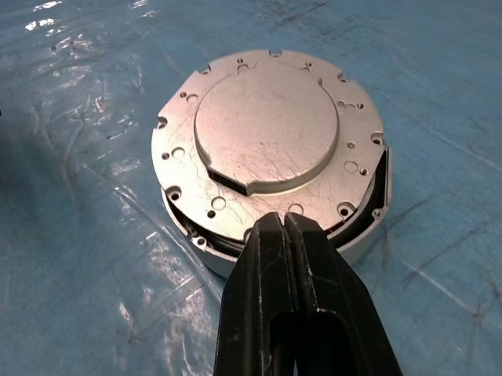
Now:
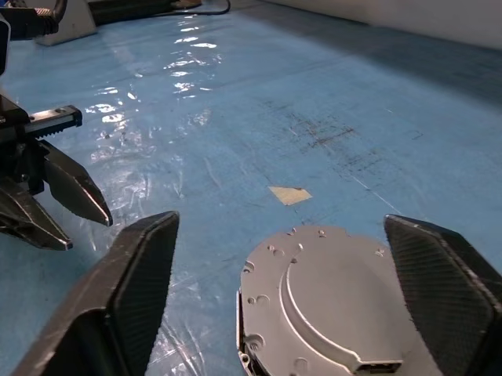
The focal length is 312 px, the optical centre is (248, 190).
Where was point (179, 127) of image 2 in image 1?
[133, 28]
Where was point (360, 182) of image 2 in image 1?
[335, 49]
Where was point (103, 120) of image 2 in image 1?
[47, 33]
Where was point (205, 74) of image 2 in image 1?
out of view
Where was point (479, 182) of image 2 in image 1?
[464, 31]
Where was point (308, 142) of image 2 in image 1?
[276, 22]
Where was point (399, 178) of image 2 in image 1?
[377, 40]
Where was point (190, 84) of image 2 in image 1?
out of view
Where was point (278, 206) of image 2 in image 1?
hidden
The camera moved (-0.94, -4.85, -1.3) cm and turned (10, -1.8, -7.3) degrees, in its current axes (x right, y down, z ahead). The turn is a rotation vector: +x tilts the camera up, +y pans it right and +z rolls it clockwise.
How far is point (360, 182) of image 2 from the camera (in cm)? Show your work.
Same point in image 1: (335, 49)
Lens distortion: small
With the camera's turn undone = (335, 49) rotated by (-10, 1.8, 7.3) degrees = (353, 121)
Shift in y = 121 − 182 = -61 px
Pixels from centre = 121 − 190 = -69 px
Depth = (focal length × move down − pixels from centre × move ahead) / shift = (312 × (-4.85) − (-69) × (-1.3)) / (-61) = (-1513.2 − 89.7) / (-61) = -1602.9 / (-61) = 26.3 cm
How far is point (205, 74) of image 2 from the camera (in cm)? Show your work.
Same point in image 1: out of view, so can't triangulate
Depth ≈ 47.2 cm
